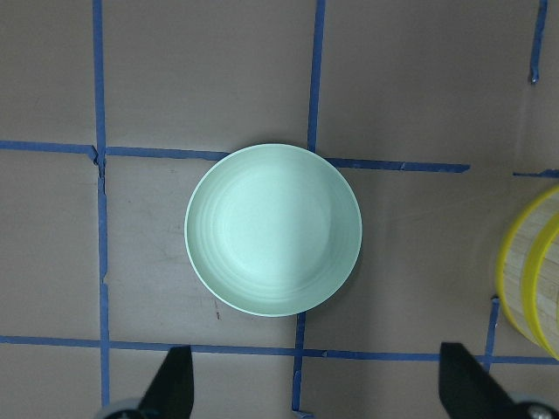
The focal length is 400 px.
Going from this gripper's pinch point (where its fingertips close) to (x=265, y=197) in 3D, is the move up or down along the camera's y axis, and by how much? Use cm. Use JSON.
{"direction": "up", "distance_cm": 7.3}

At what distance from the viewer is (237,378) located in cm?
51.6

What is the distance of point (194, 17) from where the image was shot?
17.38 inches

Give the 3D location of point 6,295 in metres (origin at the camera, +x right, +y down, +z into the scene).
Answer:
(-0.335, 0.103, 0.492)

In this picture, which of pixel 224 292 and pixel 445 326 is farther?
pixel 445 326

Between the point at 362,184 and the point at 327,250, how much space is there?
88mm

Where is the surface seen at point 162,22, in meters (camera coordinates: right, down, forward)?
(-0.130, -0.206, 0.442)

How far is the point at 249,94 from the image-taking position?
456 mm

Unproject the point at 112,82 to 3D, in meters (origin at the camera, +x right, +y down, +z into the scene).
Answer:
(-0.189, -0.144, 0.452)

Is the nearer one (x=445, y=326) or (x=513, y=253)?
(x=513, y=253)

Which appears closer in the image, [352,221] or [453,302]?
[352,221]

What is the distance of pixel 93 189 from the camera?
0.47 meters

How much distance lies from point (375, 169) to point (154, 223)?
0.878 feet

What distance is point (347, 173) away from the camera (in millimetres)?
473

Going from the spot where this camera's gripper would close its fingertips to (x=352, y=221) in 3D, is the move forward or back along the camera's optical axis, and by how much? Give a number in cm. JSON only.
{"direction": "forward", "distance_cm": 30.2}

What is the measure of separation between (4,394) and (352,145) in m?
0.54

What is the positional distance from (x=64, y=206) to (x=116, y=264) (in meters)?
0.09

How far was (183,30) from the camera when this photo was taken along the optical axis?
443mm

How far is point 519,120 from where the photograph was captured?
465mm

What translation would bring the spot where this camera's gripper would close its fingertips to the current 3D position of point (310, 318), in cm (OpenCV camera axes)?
(2.3, 7.6, 34.3)

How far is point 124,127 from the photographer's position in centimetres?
46.0

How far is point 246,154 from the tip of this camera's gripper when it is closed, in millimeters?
313

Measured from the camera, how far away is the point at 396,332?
508 millimetres

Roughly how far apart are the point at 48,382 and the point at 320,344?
0.35 m

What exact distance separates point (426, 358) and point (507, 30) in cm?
39.9
